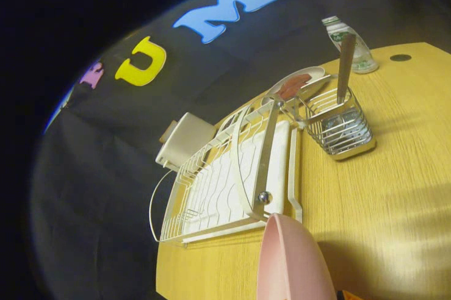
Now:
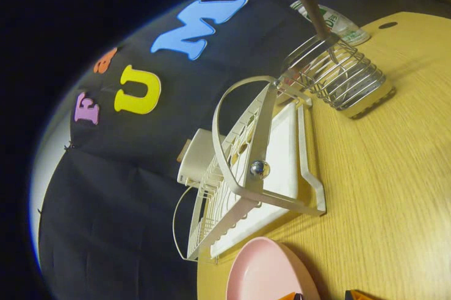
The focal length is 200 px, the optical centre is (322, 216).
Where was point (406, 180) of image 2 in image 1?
[361, 223]
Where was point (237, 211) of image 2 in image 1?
[240, 223]
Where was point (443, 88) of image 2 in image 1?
[413, 158]
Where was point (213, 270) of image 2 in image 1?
[181, 253]
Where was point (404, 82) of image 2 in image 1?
[385, 140]
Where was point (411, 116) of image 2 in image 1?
[379, 175]
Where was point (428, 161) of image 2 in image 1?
[379, 214]
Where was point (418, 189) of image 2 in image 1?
[367, 231]
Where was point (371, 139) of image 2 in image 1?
[346, 184]
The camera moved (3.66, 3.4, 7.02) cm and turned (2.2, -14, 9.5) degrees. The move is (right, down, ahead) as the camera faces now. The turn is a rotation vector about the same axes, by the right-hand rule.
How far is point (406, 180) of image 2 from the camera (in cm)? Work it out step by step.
In image 1: (361, 223)
Lens distortion: too large to triangulate
Depth ≈ 12.7 cm
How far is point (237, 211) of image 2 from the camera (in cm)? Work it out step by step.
In image 1: (240, 223)
Lens distortion: too large to triangulate
Depth ≈ 15.9 cm
